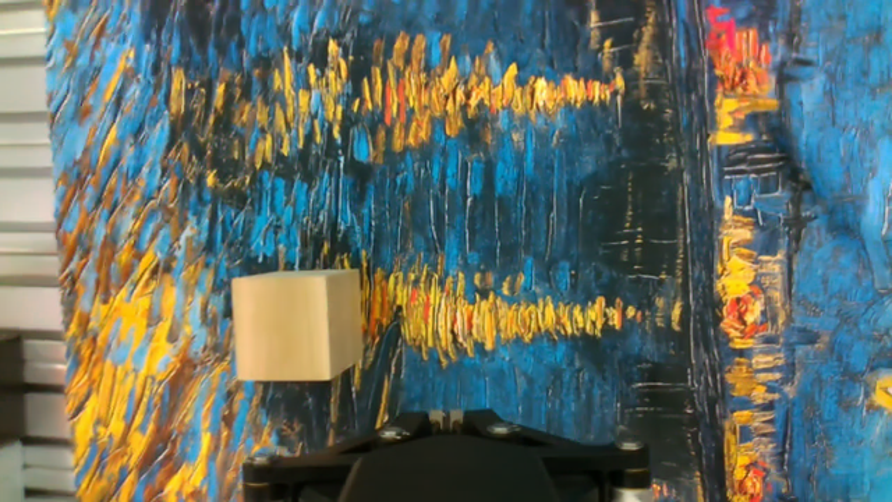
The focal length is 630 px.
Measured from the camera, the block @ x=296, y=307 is 37 cm away.
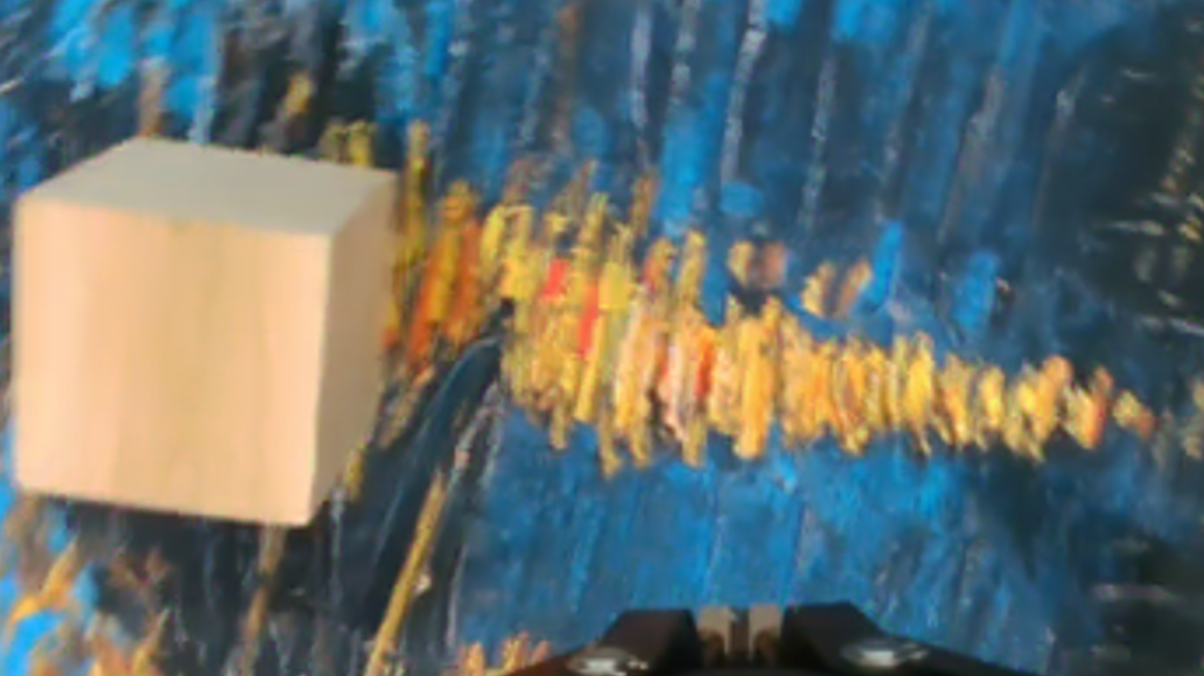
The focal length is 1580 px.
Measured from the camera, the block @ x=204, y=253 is 30 cm away.
